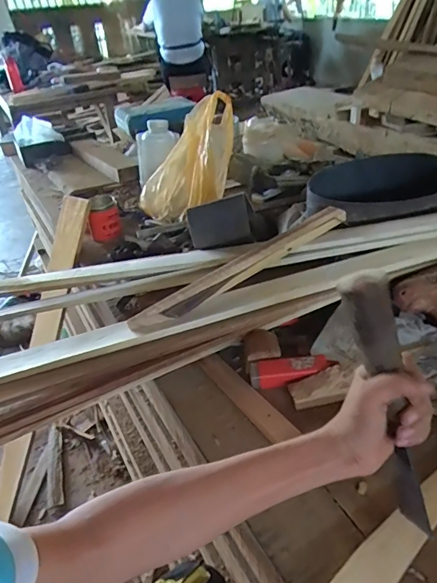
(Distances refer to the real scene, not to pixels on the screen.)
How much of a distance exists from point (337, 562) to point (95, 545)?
0.798 ft

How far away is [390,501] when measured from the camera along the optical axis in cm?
44.9

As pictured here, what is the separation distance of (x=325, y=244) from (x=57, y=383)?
445mm

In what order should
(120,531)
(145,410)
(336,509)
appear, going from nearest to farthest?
1. (120,531)
2. (336,509)
3. (145,410)

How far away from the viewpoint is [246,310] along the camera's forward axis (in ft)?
1.999

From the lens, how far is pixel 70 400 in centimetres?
59.2

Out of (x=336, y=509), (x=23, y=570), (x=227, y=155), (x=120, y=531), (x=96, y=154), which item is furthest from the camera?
(x=96, y=154)

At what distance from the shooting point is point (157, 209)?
1.102 m

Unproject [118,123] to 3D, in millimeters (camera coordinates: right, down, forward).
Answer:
(-389, -655, 1703)

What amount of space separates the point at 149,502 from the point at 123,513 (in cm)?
2.0

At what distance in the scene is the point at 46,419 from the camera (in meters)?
0.585

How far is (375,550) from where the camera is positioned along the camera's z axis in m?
0.408

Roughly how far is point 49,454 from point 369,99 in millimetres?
1380

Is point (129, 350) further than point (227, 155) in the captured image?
No

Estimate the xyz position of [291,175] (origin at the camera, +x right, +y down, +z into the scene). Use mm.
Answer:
(172, -273, 1023)

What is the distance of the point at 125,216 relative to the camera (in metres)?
1.062

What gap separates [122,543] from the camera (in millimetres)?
303

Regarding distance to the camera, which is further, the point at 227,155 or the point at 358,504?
the point at 227,155

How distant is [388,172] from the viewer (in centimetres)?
81.2

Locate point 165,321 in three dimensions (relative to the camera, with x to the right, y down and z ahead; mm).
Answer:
(-74, 42, 606)

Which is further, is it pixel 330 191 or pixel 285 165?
pixel 285 165

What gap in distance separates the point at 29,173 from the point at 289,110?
978mm

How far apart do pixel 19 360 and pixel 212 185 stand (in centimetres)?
59.9
